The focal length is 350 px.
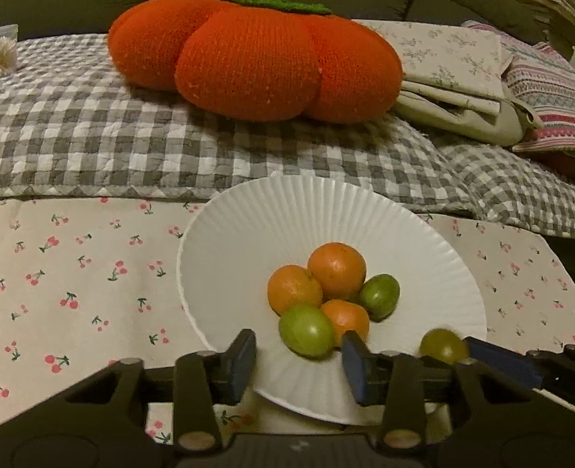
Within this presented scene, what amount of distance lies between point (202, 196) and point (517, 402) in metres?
0.279

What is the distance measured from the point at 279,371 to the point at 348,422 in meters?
0.047

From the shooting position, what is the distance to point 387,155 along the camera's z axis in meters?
0.373

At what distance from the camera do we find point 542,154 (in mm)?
521

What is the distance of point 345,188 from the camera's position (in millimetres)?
303

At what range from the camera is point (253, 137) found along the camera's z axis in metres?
0.329

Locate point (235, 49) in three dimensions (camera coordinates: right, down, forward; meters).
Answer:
(-0.045, -0.157, 0.264)

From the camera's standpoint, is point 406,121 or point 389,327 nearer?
point 389,327

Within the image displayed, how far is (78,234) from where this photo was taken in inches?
9.88

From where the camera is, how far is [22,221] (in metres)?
0.244

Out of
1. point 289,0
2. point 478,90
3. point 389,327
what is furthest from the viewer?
point 289,0

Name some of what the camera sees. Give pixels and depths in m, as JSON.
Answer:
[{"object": "big orange pumpkin cushion", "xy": [257, 57], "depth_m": 0.269}, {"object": "white ribbed plate", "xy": [257, 231], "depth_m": 0.261}, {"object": "larger green fruit", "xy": [306, 331], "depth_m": 0.184}, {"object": "olive-green tomato", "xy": [442, 346], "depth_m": 0.166}, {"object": "small green fruit", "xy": [380, 296], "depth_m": 0.231}, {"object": "striped pillow", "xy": [561, 100], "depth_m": 0.472}]

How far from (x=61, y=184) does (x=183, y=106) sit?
0.140 metres

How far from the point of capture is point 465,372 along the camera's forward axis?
0.271 ft

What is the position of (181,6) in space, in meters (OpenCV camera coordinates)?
(-0.109, -0.232, 0.289)

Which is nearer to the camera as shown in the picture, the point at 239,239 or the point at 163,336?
the point at 163,336

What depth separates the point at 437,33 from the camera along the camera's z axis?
0.549 m

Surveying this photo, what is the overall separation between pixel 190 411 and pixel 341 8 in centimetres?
82.7
